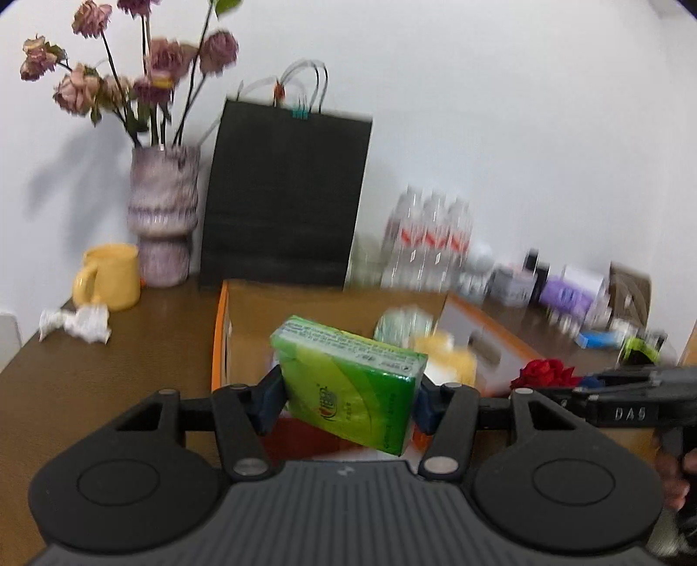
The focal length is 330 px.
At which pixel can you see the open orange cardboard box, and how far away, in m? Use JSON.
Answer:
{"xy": [219, 330], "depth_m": 0.275}

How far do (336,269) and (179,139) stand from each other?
0.349 meters

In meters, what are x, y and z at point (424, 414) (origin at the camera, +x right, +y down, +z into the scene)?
(0.028, 0.043, 0.106)

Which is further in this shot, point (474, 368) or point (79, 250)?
point (79, 250)

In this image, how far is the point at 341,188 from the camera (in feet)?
1.713

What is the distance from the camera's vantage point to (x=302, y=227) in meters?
0.531

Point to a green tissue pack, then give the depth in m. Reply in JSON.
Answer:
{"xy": [350, 382], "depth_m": 0.120}

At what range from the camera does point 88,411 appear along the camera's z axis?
217 mm

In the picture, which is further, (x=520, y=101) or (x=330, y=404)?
(x=520, y=101)

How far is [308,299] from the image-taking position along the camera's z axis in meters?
0.418

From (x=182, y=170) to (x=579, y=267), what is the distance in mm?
1176

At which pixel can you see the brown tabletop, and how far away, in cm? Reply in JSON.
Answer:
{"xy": [108, 362], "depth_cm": 29.0}

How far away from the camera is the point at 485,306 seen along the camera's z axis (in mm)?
711

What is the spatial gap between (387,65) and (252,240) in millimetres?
454

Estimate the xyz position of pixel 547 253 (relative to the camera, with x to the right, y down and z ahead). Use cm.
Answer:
(61.4, -11.8, 85.2)

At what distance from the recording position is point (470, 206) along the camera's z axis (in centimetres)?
72.6

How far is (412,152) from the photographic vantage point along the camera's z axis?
25.31 inches

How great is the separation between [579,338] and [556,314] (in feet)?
0.304

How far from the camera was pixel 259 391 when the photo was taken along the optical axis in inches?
4.35

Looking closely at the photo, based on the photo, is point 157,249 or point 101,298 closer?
point 101,298
